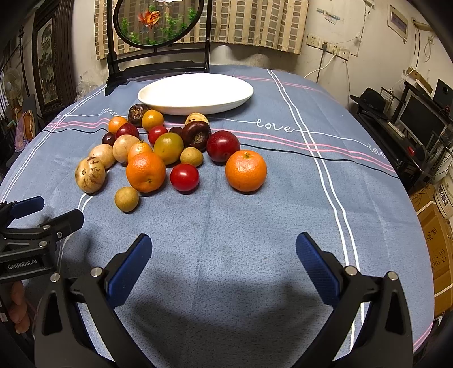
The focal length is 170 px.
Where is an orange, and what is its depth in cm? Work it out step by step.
Pixel: (246, 169)
Opposite edges: (225, 170), (266, 170)
Apparent size = 266 - 225 = 41 px
Physical size ~ 4.3 cm
Depth = focal length * physical size / apparent size = 170 * 4.3 / 41 = 17.8 cm
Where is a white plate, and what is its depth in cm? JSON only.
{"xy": [206, 93], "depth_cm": 37.0}
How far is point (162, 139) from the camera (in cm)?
19.8
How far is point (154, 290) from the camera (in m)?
0.114
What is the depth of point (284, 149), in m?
0.244
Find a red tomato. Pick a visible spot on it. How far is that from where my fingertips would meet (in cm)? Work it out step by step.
Where the fingertips would meet: at (225, 232), depth ~ 12.9 cm
Red tomato: at (184, 177), depth ~ 17.4 cm
Ahead = object depth - fingertip depth = 17.4 - 12.9 = 4.5 cm
Right of the fingertips ~ -4.1 cm
Down from the fingertips ~ -4.4 cm
Total distance = sqrt(ahead**2 + right**2 + down**2) = sqrt(4.5**2 + (-4.1)**2 + (-4.4)**2) = 7.5 cm
